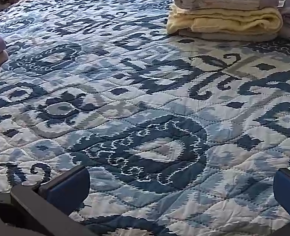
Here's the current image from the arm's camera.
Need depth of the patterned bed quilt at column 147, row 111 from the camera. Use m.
It's 0.458 m away.
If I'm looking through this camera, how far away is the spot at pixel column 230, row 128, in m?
0.398 m.
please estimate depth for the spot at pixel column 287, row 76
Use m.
Roughly 0.471 m.
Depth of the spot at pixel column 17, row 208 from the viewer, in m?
Maybe 0.080 m.
